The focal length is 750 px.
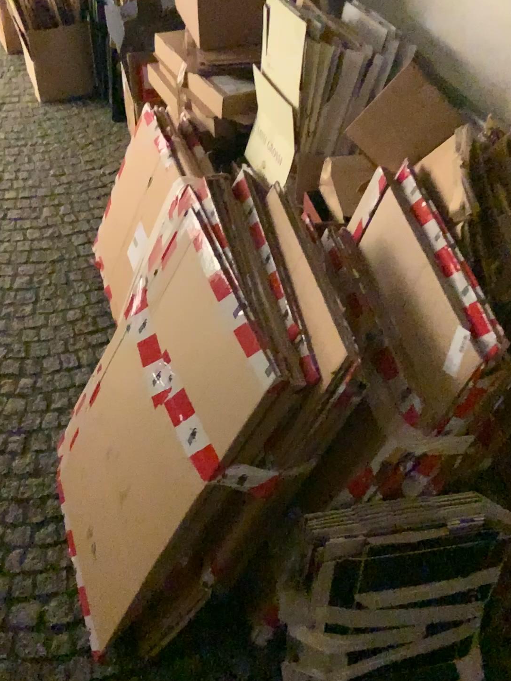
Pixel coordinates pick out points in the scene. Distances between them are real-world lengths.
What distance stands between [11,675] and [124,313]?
0.88 meters

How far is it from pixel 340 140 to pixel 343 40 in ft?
0.80

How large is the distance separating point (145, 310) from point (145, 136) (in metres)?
0.88

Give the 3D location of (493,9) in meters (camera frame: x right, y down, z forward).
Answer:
(0.55, -0.76, 1.72)

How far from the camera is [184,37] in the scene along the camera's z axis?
2.46 metres

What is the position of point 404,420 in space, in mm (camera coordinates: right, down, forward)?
(258, 138, 1311)

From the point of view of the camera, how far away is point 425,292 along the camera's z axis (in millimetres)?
1369

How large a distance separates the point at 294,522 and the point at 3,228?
1.84 metres

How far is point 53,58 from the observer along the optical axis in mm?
3468

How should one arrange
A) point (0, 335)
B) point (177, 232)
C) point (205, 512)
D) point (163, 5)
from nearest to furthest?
point (205, 512), point (177, 232), point (0, 335), point (163, 5)

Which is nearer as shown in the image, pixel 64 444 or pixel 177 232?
pixel 177 232

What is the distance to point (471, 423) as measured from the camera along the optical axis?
53.2 inches

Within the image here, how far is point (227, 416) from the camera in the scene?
4.38ft

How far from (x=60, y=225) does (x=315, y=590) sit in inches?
75.2

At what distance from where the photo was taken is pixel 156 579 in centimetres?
158

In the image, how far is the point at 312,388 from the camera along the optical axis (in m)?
1.25

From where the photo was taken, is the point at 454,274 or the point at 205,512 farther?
the point at 205,512

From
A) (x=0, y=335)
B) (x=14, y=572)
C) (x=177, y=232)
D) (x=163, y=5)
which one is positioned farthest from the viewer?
(x=163, y=5)

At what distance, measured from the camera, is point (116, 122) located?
3.46m

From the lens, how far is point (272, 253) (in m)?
1.44

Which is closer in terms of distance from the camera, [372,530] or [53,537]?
[372,530]

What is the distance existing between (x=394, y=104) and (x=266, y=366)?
2.18ft

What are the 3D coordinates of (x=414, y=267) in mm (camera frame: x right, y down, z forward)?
(297, -135, 1400)
